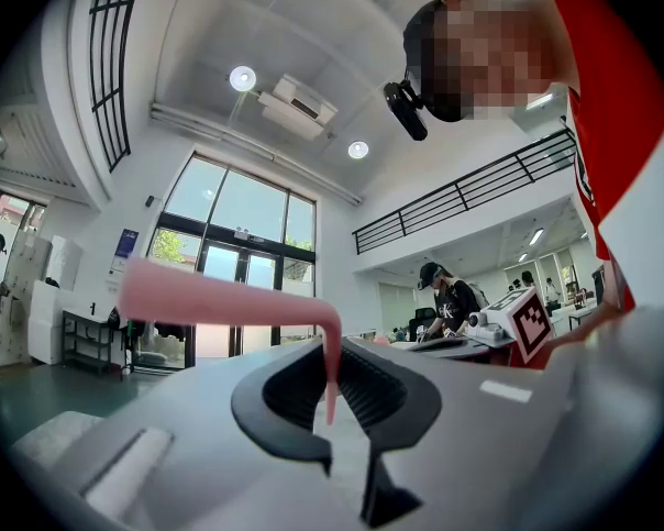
Operator: Checking: how far is the spot at (287, 112) from my camera right now, in meters?
Robot: 2.82 metres
Operator: what is distance of the spot at (362, 277) to the camera
[meters]
Robot: 5.14 metres
Operator: distance from camera to the spot at (472, 241), in meters?
Robot: 3.31 metres
Operator: Give me the range from the camera to the spot at (378, 300). [meters]
Robot: 5.43 metres
